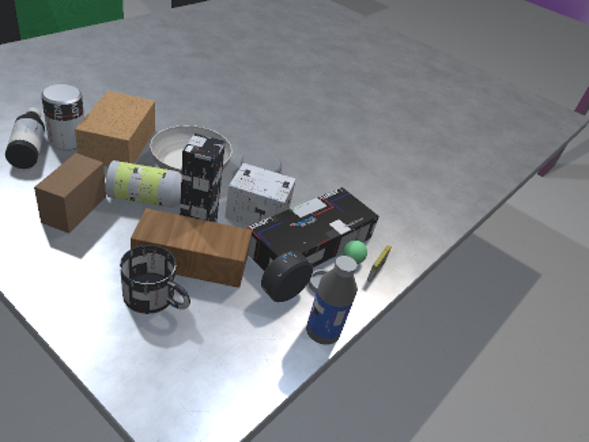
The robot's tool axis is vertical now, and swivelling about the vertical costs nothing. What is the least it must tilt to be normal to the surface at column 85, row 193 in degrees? 90
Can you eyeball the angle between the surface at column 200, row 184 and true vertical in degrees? 0
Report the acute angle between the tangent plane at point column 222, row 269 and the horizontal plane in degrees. 90
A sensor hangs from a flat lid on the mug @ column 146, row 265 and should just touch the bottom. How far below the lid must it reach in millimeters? 63
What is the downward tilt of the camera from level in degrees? 40
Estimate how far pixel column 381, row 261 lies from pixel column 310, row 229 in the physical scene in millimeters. 135
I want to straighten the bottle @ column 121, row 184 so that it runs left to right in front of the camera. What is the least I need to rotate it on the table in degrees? 3
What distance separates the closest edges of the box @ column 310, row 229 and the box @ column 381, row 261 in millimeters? 52
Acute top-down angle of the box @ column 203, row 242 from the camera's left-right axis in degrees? 6
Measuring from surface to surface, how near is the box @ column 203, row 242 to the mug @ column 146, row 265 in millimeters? 11
